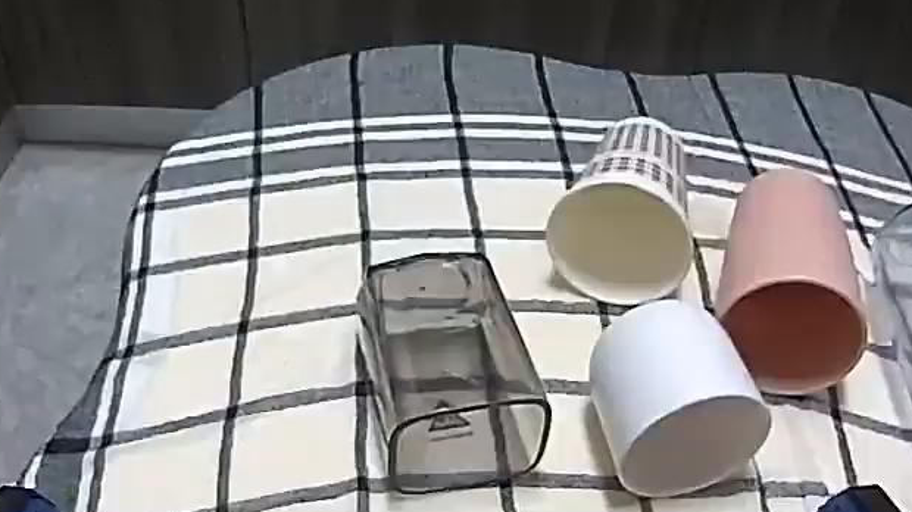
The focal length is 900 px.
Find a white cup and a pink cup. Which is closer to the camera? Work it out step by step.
White cup: at (681, 411), depth ≈ 33.5 cm
Pink cup: at (787, 278), depth ≈ 37.9 cm
Compare the depths: 33.5 < 37.9
Answer: white cup
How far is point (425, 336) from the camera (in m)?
0.391
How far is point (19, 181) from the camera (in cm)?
126.6
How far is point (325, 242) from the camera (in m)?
0.490
